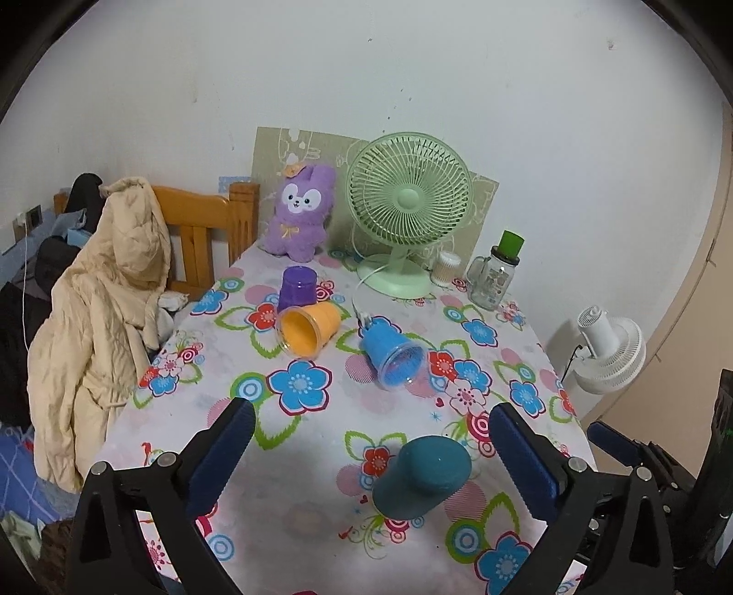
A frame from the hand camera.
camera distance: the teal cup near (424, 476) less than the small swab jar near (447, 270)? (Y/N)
Y
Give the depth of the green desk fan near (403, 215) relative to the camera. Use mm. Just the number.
450
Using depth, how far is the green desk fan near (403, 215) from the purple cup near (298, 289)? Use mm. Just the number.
212
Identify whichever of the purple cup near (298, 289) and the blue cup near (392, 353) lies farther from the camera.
purple cup
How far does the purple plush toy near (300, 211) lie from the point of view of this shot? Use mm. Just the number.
560
